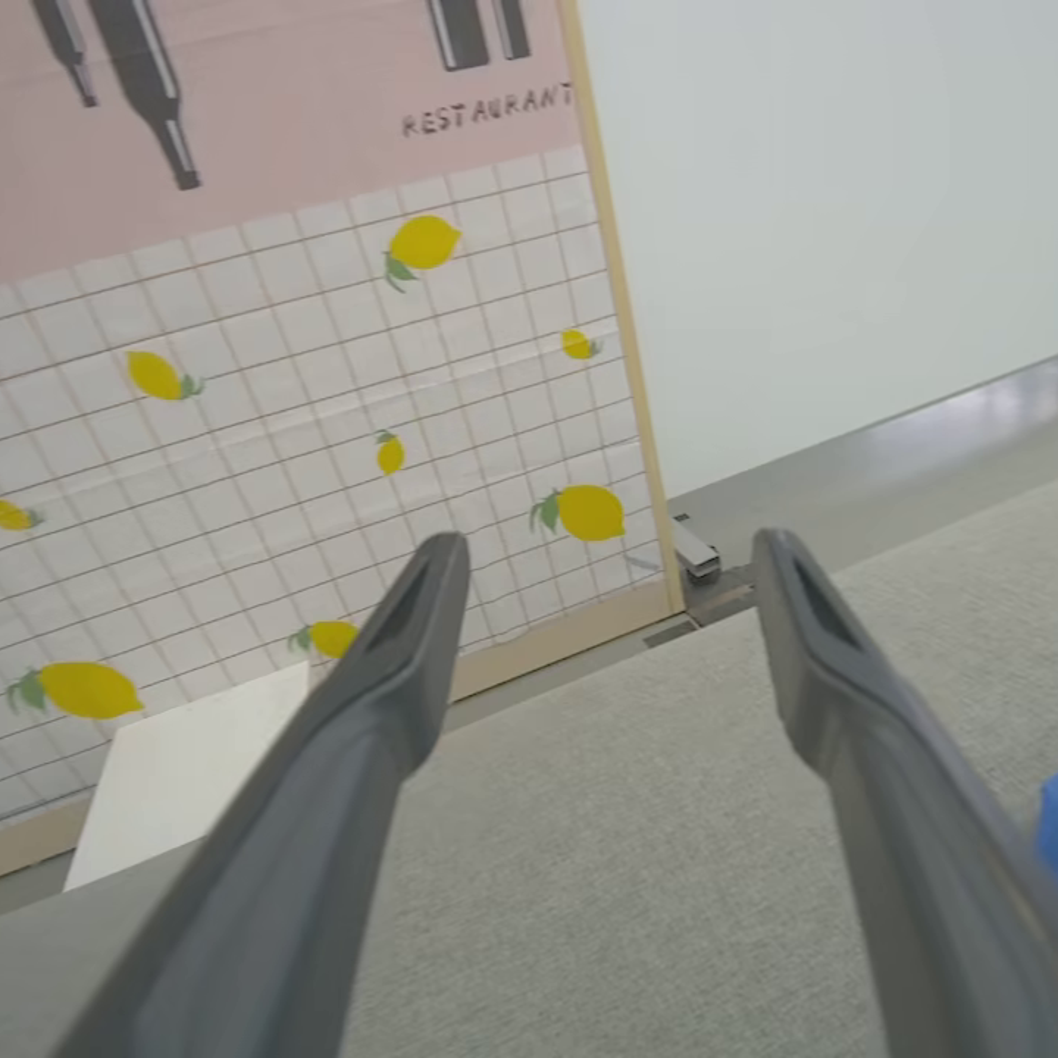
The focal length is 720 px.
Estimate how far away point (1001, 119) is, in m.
1.080
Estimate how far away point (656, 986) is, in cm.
23.7
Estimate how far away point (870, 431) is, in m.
1.346
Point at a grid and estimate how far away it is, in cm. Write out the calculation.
Location: (234, 531)
Endpoints: (31, 280), (161, 709)
Size in the image = sqrt((161 - 31)^2 + (709 - 280)^2) = 448 px
Actual size: about 47.0 cm
Depth = focal length * actual size / size in the image = 720 * 47.0 / 448 = 75.5 cm
